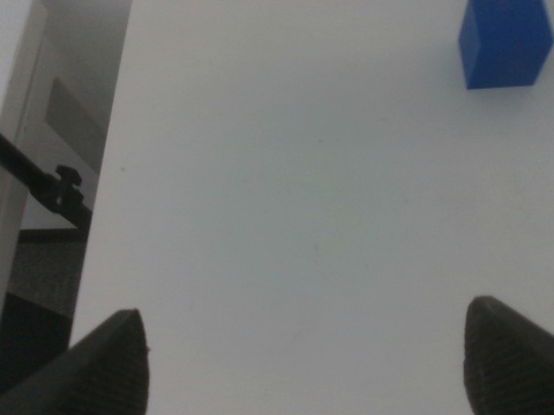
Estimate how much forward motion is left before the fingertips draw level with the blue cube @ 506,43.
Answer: 275 mm
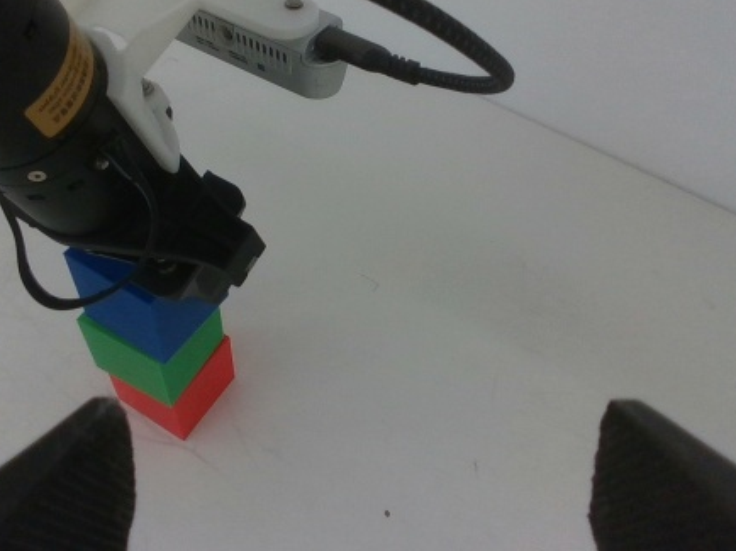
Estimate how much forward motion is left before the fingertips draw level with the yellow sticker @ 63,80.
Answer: 111 mm
